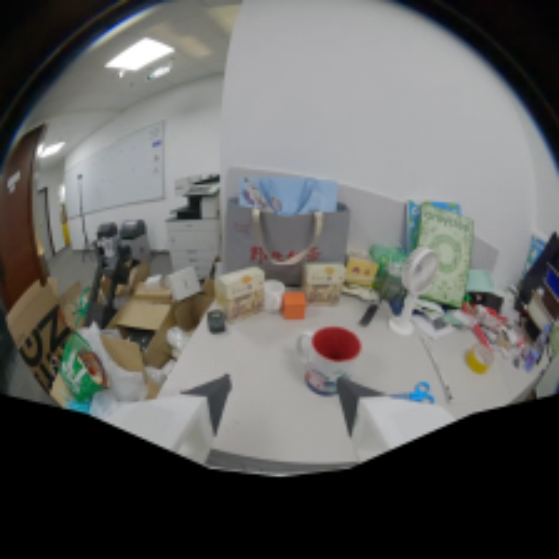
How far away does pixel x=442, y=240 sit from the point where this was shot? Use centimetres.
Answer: Roughly 51.6 cm.
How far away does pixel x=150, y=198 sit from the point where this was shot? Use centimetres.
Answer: Roughly 263.8 cm.
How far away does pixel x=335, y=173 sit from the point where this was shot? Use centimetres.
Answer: Roughly 59.5 cm.
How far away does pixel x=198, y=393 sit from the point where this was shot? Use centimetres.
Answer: Roughly 9.6 cm.
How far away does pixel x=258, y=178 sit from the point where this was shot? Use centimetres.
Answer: Roughly 55.9 cm.
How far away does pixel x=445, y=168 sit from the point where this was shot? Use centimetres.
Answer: Roughly 49.5 cm.
